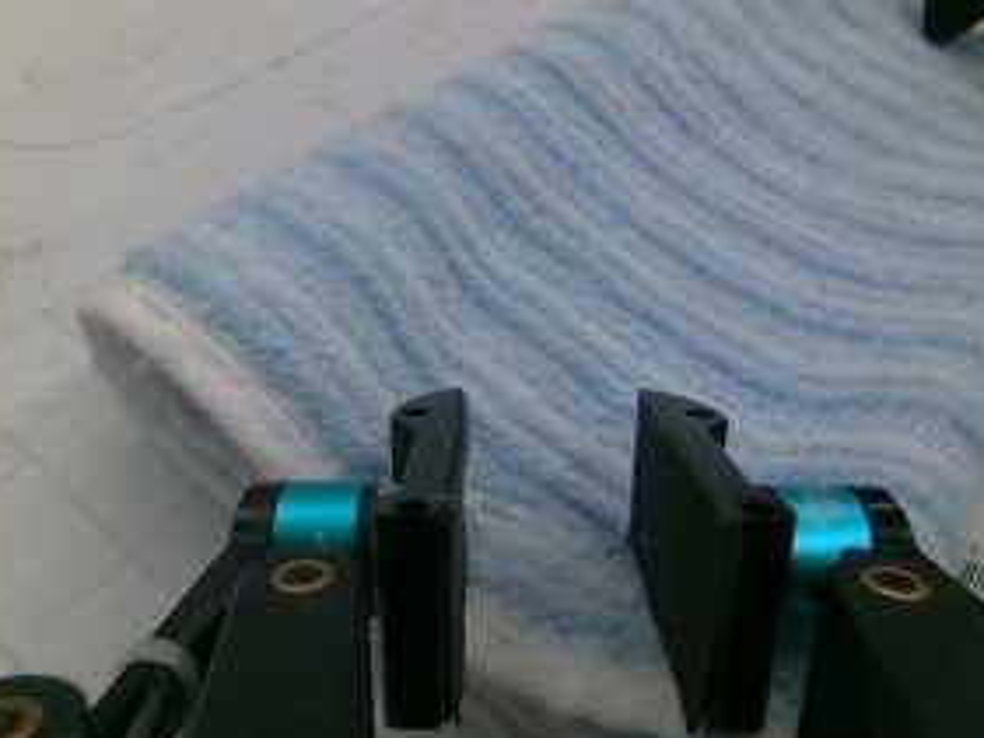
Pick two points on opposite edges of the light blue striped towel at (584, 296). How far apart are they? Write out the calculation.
Real span: about 11.6 cm
Edges: (338, 147), (960, 525)
Span in the image = sqrt((960 - 338)^2 + (525 - 147)^2) = 728 px
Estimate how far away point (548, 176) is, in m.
0.161
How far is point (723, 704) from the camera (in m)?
0.073
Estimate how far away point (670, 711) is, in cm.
8.4
